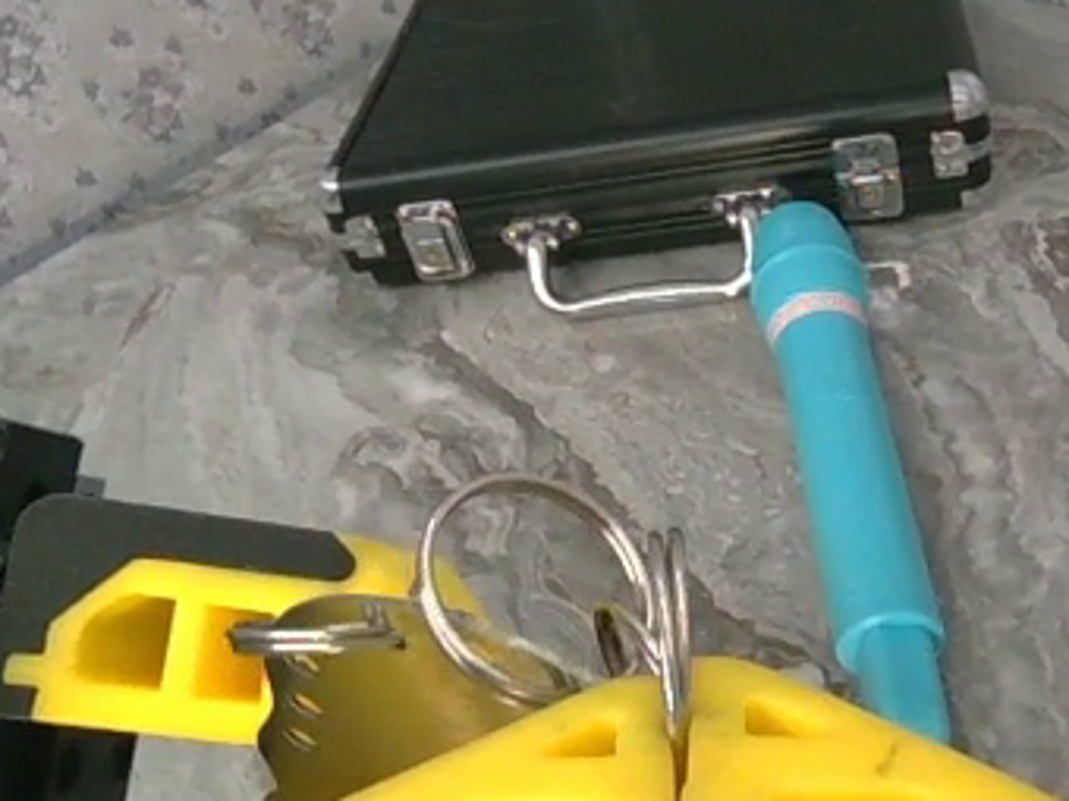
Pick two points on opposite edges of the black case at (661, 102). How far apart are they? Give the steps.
Real size ≈ 29.0 cm
Endpoints: (335, 157), (971, 51)
Apparent size = √((971 - 335)² + (157 - 51)²) = 645 px
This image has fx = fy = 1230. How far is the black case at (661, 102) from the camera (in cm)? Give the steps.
Depth = focal length × real size / apparent size = 1230 × 29.0 / 645 = 55.3 cm
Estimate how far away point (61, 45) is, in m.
0.706
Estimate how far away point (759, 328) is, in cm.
50.6
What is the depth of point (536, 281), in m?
0.538
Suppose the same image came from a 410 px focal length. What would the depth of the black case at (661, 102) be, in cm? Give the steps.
Depth = focal length × real size / apparent size = 410 × 29.0 / 645 = 18.4 cm
